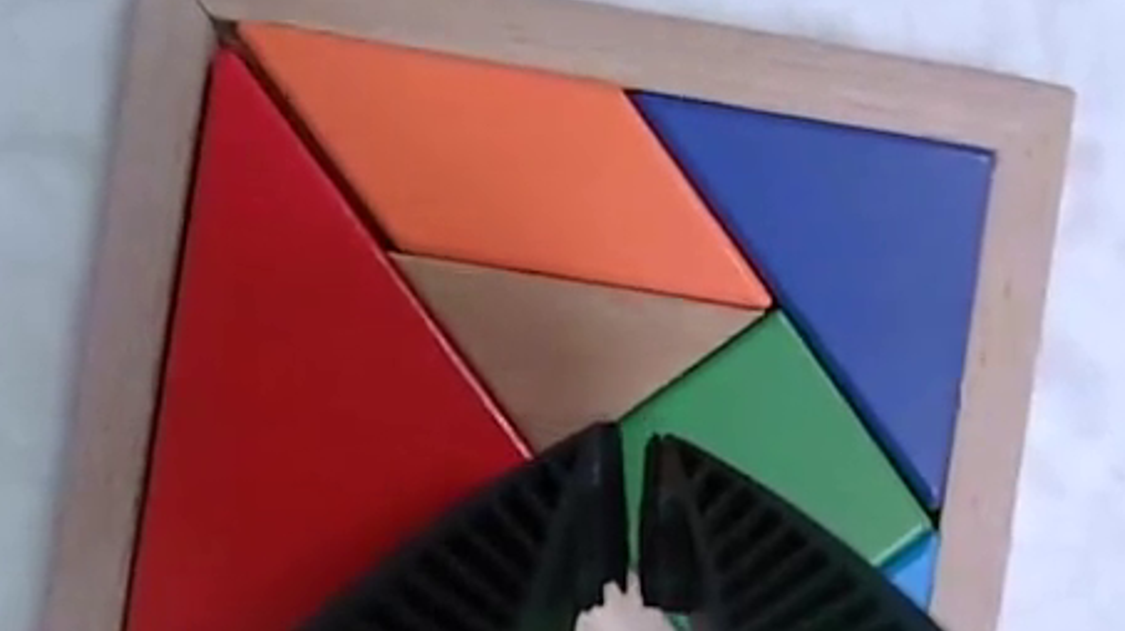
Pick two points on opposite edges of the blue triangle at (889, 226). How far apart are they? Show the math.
Actual span ~ 3.3 cm
Endpoints: (778, 308), (989, 153)
Span in the image = sqrt((989 - 778)**2 + (308 - 153)**2) = 262 px
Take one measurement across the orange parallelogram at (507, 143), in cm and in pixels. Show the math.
Actual span ~ 2.5 cm
Endpoints: (487, 264), (520, 71)
Span in the image = sqrt((520 - 487)**2 + (264 - 71)**2) = 196 px
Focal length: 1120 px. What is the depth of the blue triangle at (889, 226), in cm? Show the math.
Distance = focal length * actual span / span in the image = 1120 * 3.3 / 262 = 14.1 cm
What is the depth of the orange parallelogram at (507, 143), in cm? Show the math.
Distance = focal length * actual span / span in the image = 1120 * 2.5 / 196 = 14.3 cm
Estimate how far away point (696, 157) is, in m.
0.143
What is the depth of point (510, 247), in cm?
14.2
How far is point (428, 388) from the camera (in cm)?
14.3
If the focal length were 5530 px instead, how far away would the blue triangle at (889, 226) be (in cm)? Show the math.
Distance = focal length * actual span / span in the image = 5530 * 3.3 / 262 = 69.7 cm
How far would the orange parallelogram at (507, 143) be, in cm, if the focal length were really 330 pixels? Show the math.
Distance = focal length * actual span / span in the image = 330 * 2.5 / 196 = 4.2 cm
